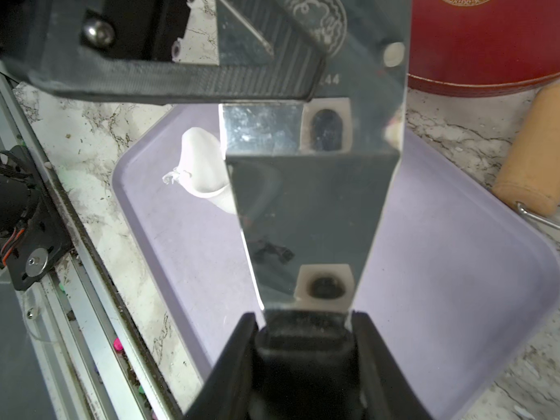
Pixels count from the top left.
Prompt: Looking down the gripper's axis, how far ahead of the tips is the wooden roller at column 543, row 146?
Response: 127 mm in the pointing direction.

Prompt: how far left-right is the wooden roller at column 543, row 146 relative to the hand
Response: 178 mm to the right or so.

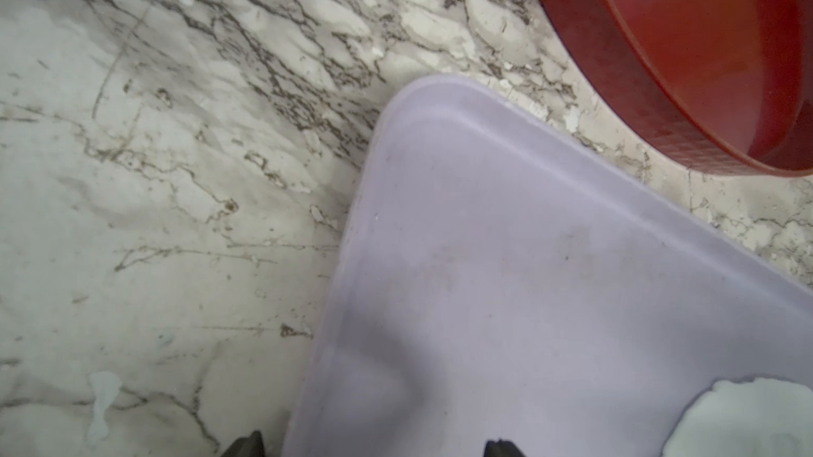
Prompt: Looking down the gripper's axis, how far ahead of the tips is the round glossy red tray at column 708, row 45?
Response: 176 mm in the pointing direction.

Prompt: how far left-right is the round glossy red tray at column 708, row 45 relative to the hand
Response: 199 mm to the right or so.

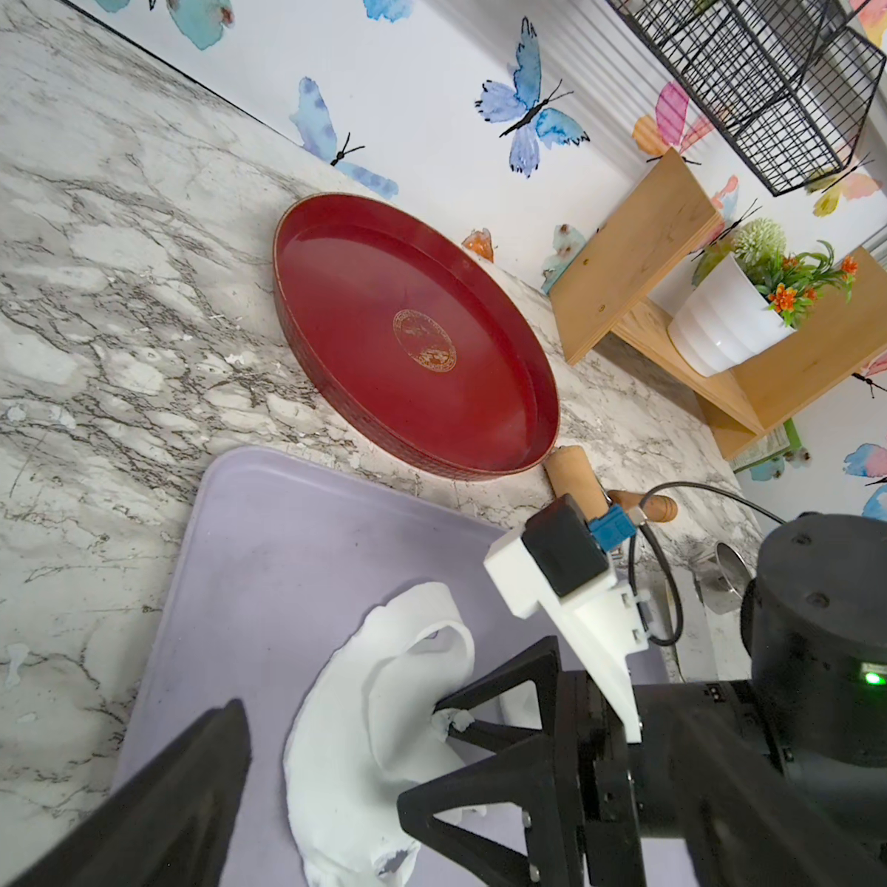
Prompt: Looking down the gripper's axis, how far ahead of the tips is the dough at column 347, row 738?
Response: 102 mm in the pointing direction.

Prompt: how far left-right is the dough at column 347, row 738 relative to the hand
Response: 56 mm to the left or so.

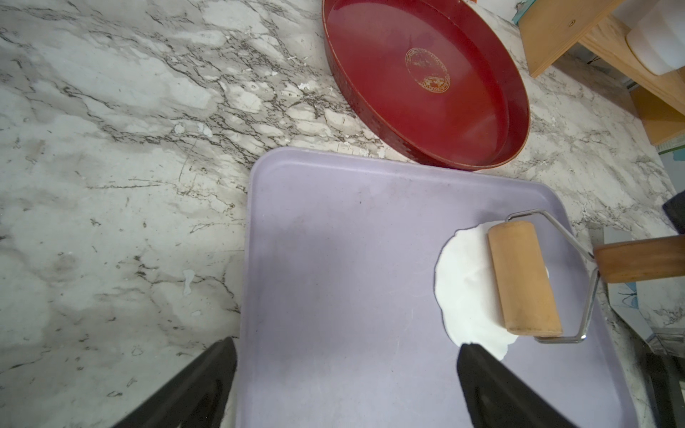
Prompt: Looking down the gripper's axis, how far ahead of the tips is the red round tray at column 426, row 92?
Response: 278 mm in the pointing direction.

Prompt: how far left-right is the wooden roller at column 522, row 277 relative to the hand
Response: 158 mm to the right or so.

